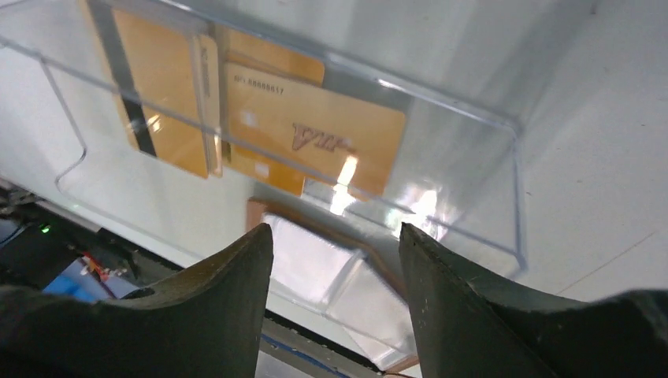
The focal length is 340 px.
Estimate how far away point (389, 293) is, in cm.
21.0
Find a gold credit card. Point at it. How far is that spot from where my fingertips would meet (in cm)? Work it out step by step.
Where the fingertips would meet: at (335, 229), depth ≈ 14.9 cm
Gold credit card: at (328, 130), depth ≈ 16.6 cm
Forward = object depth - fingertip depth = 16.6 - 14.9 = 1.7 cm
Right of the fingertips ≈ -0.4 cm
Down from the fingertips ≈ -4.7 cm
Straight-line distance = sqrt(forward^2 + right^2 + down^2) = sqrt(1.7^2 + (-0.4)^2 + (-4.7)^2) = 5.0 cm
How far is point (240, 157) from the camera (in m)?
0.201
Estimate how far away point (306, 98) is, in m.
0.157
